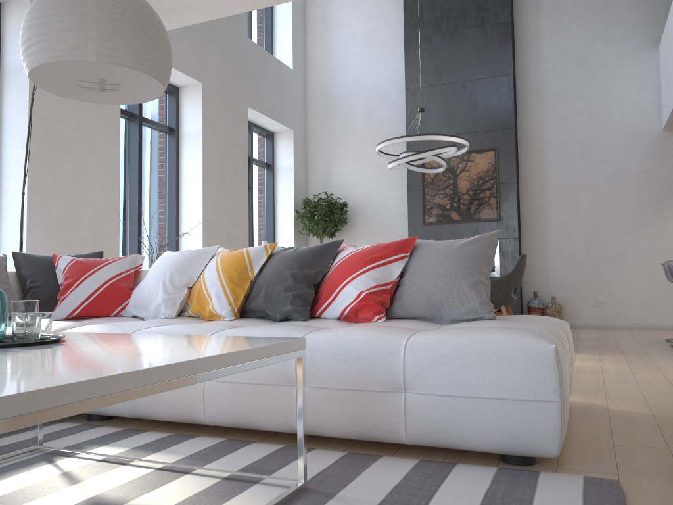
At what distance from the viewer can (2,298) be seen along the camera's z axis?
171 cm

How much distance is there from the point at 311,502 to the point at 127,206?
17.5ft

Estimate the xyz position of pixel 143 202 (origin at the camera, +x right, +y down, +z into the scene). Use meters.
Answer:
(-2.16, -0.56, 6.53)

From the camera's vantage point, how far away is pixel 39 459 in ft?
6.59

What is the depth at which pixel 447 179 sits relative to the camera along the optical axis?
8083 millimetres

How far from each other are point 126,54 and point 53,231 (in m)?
3.07

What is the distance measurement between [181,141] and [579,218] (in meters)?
5.18

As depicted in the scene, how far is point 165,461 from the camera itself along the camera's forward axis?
1.97 m

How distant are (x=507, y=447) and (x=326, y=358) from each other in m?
0.67

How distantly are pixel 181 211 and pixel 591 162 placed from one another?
5.28 m

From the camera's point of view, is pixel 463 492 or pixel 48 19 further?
pixel 48 19

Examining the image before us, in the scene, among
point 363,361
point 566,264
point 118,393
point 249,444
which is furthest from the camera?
point 566,264

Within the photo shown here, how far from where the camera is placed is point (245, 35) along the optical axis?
306 inches

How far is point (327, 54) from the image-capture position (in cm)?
929

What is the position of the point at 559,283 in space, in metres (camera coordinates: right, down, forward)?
(2.97, 0.41, 7.75)

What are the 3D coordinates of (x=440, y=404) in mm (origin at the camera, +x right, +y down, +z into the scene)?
(341, 502, 1922)

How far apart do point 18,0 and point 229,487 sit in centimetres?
473

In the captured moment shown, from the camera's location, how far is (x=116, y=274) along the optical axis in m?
3.47

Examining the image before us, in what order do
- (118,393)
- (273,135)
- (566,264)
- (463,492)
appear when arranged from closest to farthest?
(118,393), (463,492), (566,264), (273,135)

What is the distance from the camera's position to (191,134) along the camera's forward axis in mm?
6871

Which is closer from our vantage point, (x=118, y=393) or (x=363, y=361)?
(x=118, y=393)

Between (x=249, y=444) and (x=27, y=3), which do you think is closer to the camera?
(x=249, y=444)

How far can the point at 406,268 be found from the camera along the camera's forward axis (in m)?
2.79
